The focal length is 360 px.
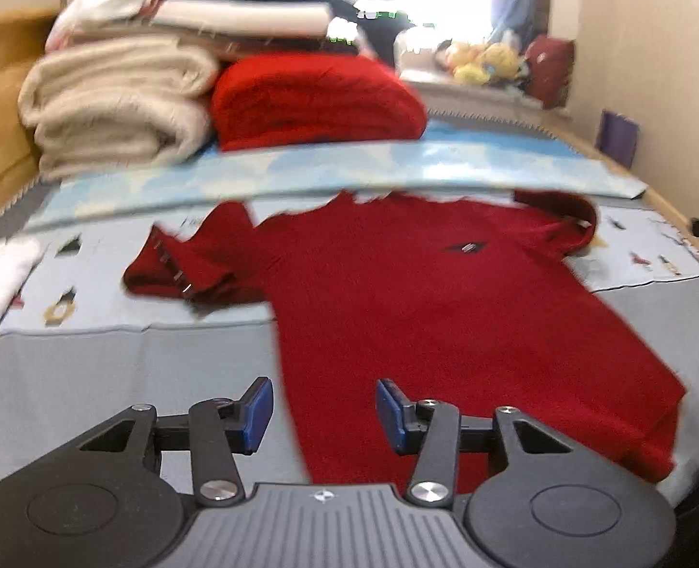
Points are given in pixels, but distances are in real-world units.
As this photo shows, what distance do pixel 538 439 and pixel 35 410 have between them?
0.454 metres

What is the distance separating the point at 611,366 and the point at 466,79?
134.3 cm

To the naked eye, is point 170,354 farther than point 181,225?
No

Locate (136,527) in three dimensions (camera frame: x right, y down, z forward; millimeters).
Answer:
(-35, 40, 41)

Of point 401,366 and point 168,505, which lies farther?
point 401,366

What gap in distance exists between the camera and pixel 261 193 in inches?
25.99

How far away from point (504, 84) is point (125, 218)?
1.617m

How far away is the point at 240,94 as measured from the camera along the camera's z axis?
74.6 cm

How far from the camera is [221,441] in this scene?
2.95 inches

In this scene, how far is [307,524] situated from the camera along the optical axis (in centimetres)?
5.0

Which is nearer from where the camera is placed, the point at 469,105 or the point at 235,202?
the point at 235,202

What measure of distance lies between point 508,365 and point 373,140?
73.9 centimetres

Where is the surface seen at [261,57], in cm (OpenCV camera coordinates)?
(-21.9, -59.7, 78.4)

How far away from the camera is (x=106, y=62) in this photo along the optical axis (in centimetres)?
64.1

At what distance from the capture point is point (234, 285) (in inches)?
16.43

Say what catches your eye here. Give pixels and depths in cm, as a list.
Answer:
- bed (95, 371): 32.5 cm

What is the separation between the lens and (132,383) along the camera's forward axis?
32.2 centimetres

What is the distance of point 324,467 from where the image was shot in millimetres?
268
